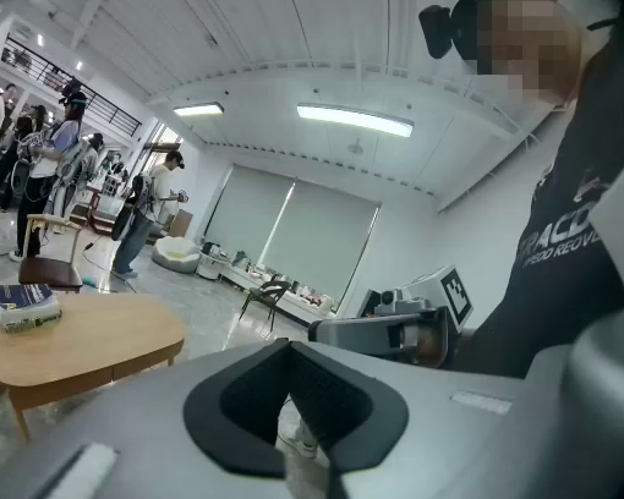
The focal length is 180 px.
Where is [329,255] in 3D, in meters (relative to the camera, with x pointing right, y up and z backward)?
(0.345, -0.106, -3.571)

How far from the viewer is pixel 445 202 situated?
2.74 metres

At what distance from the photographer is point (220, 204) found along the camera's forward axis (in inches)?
163.55

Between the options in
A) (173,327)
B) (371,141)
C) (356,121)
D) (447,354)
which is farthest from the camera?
(371,141)

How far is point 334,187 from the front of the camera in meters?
3.59

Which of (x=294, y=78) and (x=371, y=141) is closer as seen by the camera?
(x=294, y=78)

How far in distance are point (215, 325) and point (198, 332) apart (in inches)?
11.87

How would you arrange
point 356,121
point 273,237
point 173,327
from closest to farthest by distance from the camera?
1. point 173,327
2. point 356,121
3. point 273,237

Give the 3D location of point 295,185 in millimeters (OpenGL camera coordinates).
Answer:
(-341, 1404, -3884)

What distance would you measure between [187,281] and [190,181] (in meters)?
3.13

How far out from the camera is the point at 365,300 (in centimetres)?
291.6

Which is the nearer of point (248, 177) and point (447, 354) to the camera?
point (447, 354)

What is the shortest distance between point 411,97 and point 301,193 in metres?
2.70

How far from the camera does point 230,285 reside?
3.63m

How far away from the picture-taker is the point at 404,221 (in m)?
3.24

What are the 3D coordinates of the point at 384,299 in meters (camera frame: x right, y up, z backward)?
(0.093, -0.063, -0.227)

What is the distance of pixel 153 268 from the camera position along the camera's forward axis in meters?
2.35

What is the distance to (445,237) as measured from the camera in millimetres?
2727

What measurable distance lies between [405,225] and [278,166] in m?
2.86

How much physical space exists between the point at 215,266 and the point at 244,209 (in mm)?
1441

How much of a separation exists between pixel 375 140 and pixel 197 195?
422.4 centimetres

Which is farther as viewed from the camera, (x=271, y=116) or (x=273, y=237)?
(x=273, y=237)

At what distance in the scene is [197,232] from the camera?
3.95m
